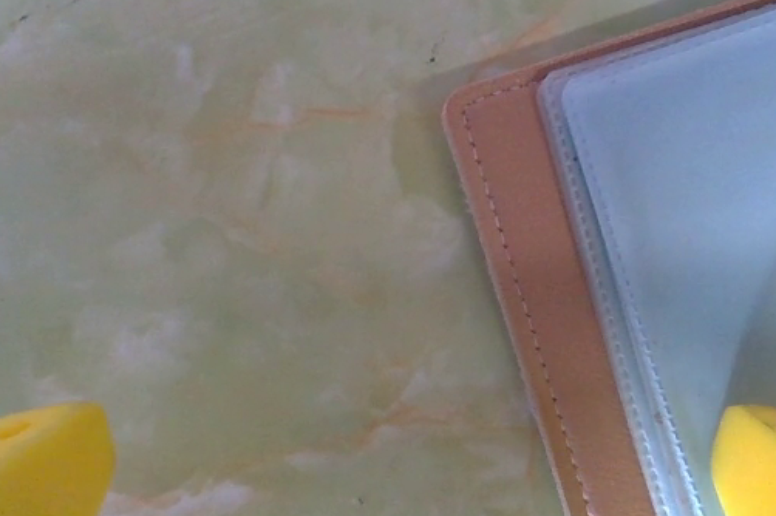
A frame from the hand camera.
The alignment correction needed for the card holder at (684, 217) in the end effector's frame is 4.5 cm right and 2.2 cm up.
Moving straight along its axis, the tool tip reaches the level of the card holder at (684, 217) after 1.9 cm.
